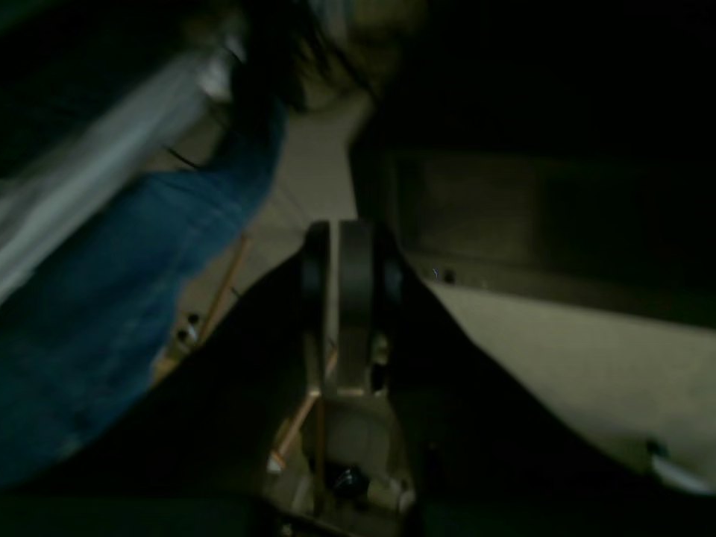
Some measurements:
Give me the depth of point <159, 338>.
51.8 cm, roughly.
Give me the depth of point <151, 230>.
50.9 cm, roughly.
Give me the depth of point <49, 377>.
41.5 cm, roughly.
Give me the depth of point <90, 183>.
33.9 cm, roughly.
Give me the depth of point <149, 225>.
50.8 cm, roughly.
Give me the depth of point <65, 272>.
43.4 cm, roughly.
